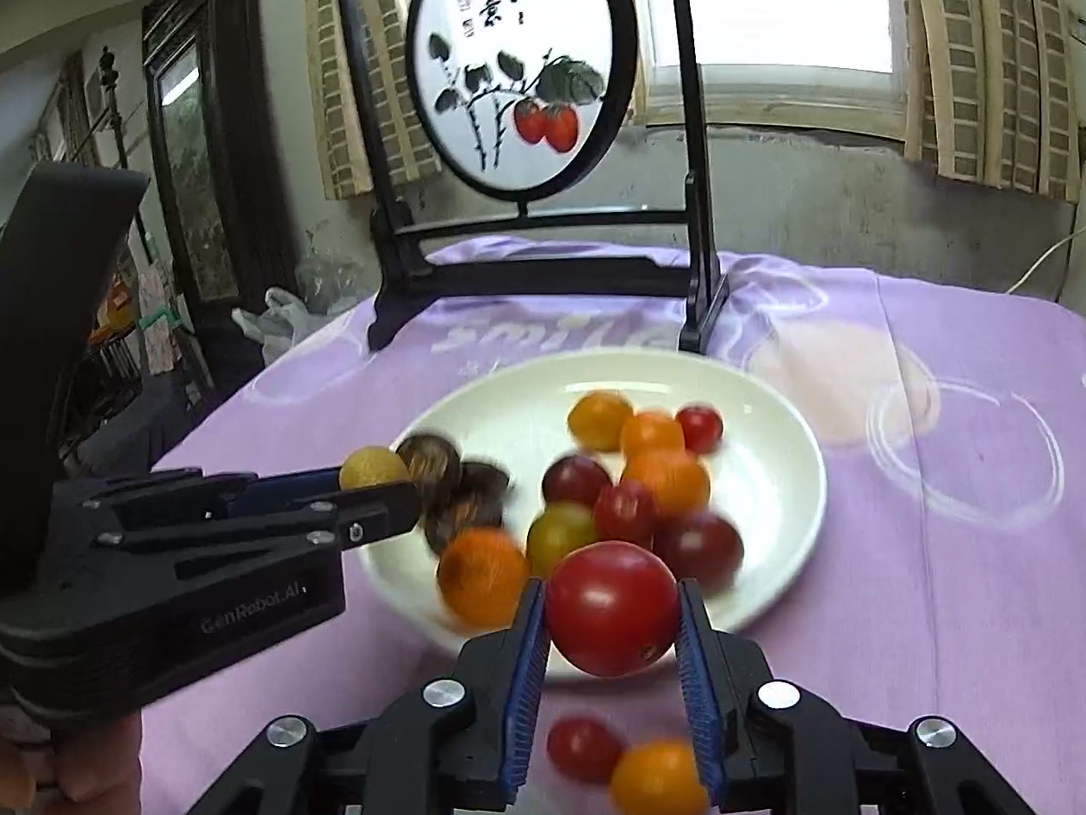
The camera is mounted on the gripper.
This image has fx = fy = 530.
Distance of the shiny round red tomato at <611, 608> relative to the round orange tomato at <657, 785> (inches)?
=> 3.8 inches
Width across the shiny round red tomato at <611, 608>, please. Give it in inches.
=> 1.1 inches
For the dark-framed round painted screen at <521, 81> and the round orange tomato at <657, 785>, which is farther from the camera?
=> The dark-framed round painted screen
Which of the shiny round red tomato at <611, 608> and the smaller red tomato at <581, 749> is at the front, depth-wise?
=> The shiny round red tomato
